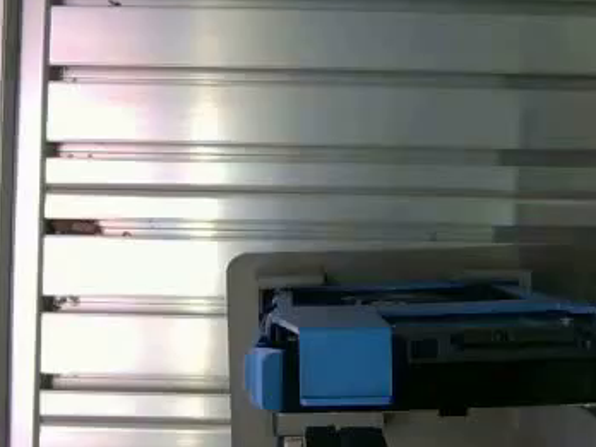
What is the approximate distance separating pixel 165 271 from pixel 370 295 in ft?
0.363

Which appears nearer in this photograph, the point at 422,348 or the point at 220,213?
the point at 422,348

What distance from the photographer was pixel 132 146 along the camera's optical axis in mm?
355

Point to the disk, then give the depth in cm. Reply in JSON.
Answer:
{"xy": [437, 346], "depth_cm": 19.7}

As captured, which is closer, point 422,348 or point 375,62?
point 422,348

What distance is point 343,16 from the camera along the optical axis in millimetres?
355

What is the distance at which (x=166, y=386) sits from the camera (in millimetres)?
354

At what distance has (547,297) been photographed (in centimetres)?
24.9

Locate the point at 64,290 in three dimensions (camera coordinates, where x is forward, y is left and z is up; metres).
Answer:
(0.353, 0.121, -0.034)

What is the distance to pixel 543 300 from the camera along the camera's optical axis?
0.246 m

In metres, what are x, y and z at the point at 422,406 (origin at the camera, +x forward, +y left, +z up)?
(0.197, -0.036, -0.052)

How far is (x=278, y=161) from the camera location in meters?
0.355

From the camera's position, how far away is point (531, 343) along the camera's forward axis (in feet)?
0.651

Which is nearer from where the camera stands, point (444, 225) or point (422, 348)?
point (422, 348)

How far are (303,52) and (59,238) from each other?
0.527 feet

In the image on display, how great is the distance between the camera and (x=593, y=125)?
355 mm

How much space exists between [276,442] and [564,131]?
0.716 ft

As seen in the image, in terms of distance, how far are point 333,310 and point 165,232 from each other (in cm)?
15.1
